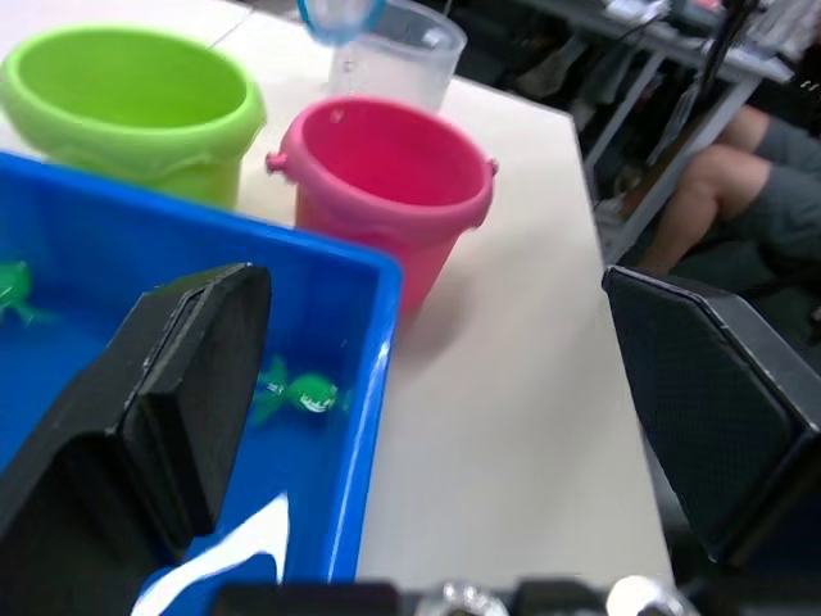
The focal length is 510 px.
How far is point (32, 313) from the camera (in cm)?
23.8
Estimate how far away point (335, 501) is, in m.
0.156
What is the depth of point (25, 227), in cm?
22.4
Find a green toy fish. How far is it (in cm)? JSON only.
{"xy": [312, 392], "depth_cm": 24.6}
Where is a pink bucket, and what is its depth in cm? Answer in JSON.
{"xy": [391, 180], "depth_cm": 32.5}
